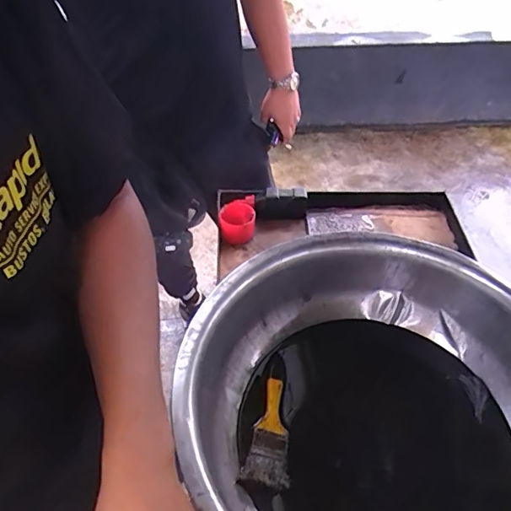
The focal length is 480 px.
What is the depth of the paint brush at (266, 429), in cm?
64.5
